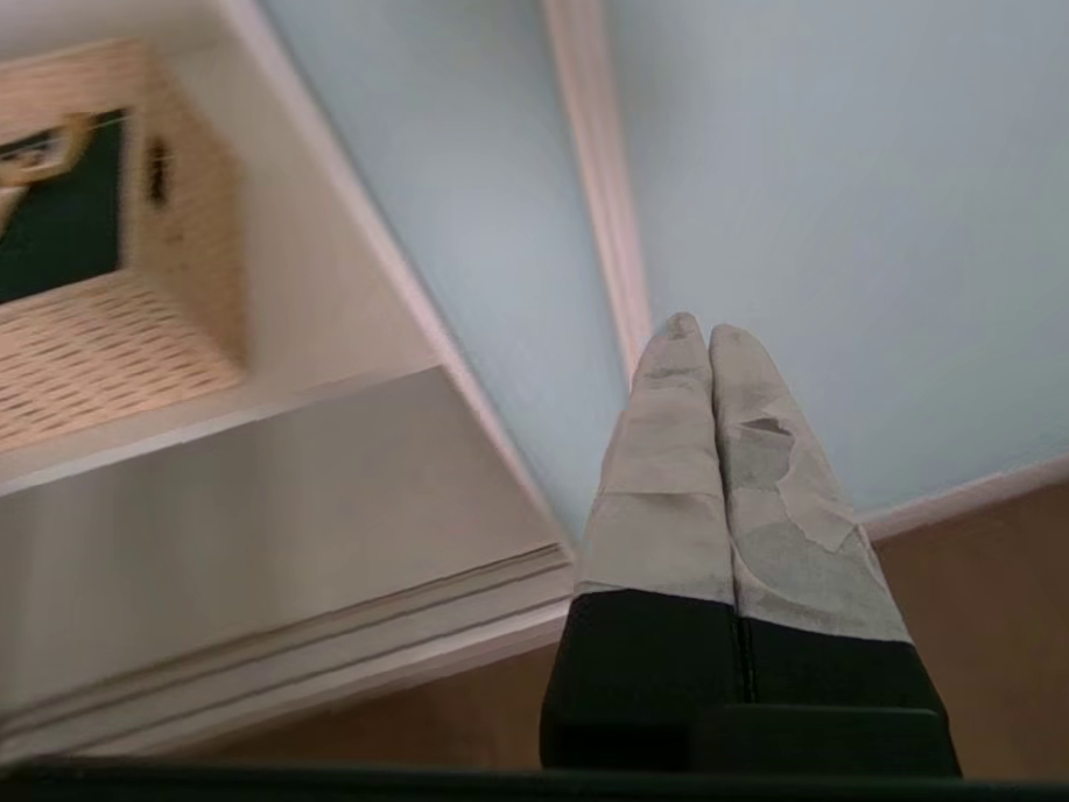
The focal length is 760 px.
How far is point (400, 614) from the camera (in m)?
0.928
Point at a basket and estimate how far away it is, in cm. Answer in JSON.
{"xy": [51, 310], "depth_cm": 46.7}
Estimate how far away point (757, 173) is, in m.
0.389
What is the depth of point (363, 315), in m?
0.592
